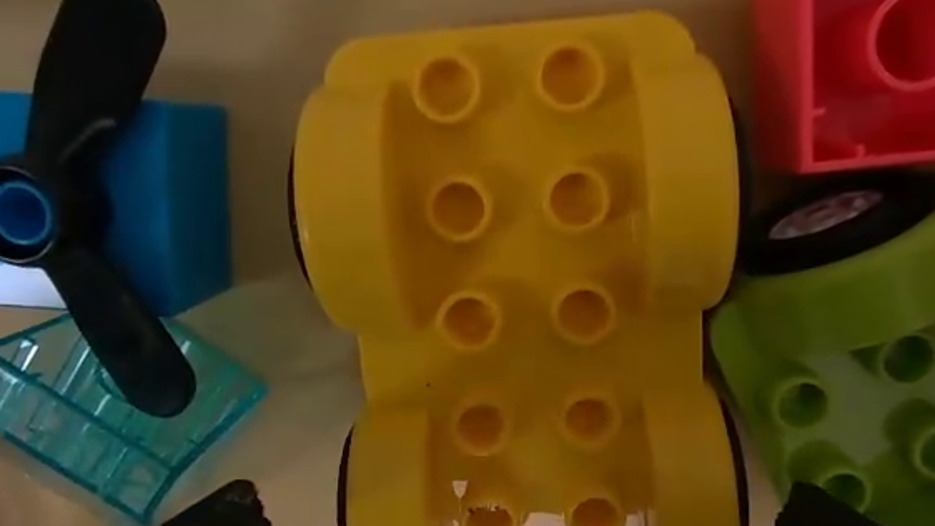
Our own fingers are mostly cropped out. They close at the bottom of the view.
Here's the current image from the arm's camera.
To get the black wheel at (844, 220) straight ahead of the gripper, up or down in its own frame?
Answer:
Up.
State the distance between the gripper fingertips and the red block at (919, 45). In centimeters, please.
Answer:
8.8 centimeters.
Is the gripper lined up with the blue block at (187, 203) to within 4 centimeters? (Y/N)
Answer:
N.
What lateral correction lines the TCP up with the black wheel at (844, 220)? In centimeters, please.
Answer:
Right: 4.5 centimeters.
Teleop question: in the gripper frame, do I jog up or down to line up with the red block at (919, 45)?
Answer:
Up.
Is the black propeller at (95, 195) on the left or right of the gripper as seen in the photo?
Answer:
Left.
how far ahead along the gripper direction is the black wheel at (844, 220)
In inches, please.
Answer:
0.6 inches.
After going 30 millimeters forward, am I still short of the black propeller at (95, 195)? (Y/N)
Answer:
N.
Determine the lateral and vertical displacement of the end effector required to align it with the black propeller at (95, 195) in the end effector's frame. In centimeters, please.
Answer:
Left: 6.1 centimeters, up: 4.3 centimeters.
